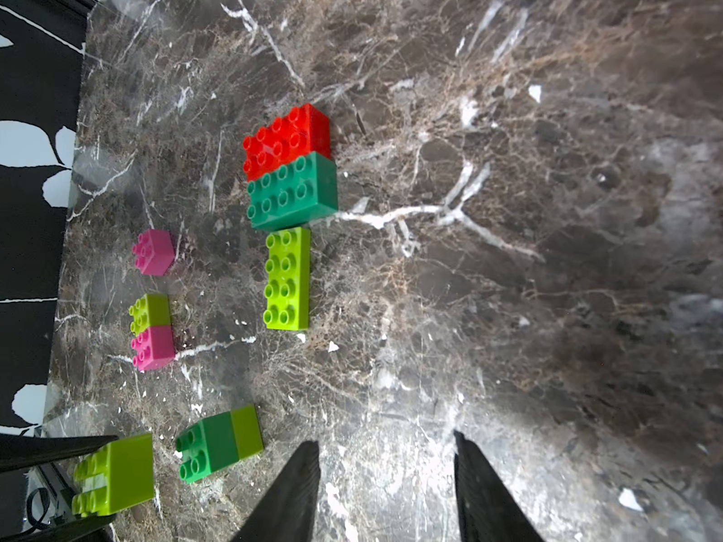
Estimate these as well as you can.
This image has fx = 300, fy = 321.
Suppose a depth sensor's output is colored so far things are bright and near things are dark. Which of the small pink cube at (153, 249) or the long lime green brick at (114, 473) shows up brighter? The small pink cube
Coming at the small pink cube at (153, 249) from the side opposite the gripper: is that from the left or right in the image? Left
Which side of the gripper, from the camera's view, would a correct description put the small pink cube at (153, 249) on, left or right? Left
